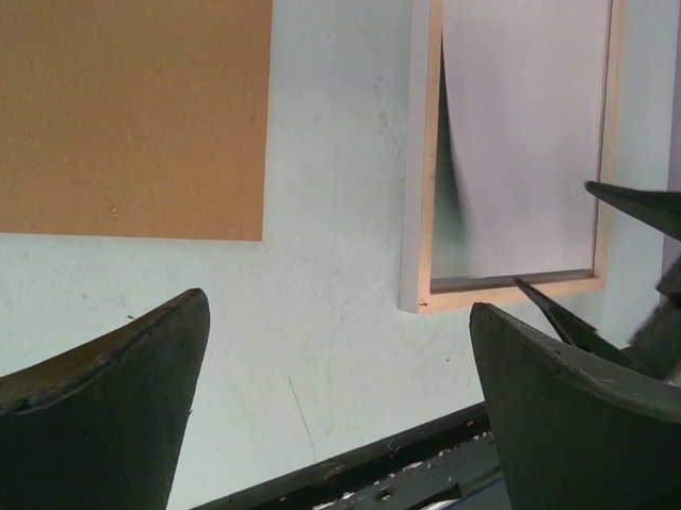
Of point (499, 213) and point (16, 393), the camera is closer to point (16, 393).
The nearer to the camera, of point (80, 379) and point (432, 335), is point (80, 379).
Point (67, 70) has a depth from the camera of 23.3 cm.
Between point (50, 312) and point (317, 85), the one more in the foreground is point (50, 312).
